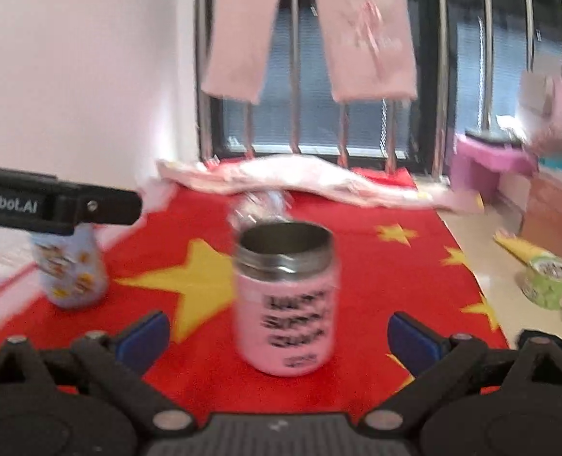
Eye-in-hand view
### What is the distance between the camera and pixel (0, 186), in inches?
3.7 inches

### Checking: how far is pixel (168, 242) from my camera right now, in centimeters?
54.0 centimeters

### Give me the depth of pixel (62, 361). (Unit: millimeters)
76 millimeters

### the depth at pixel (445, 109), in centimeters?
85.6 centimeters

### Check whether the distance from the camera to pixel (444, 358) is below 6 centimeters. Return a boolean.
false

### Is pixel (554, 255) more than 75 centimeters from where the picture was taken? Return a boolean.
false

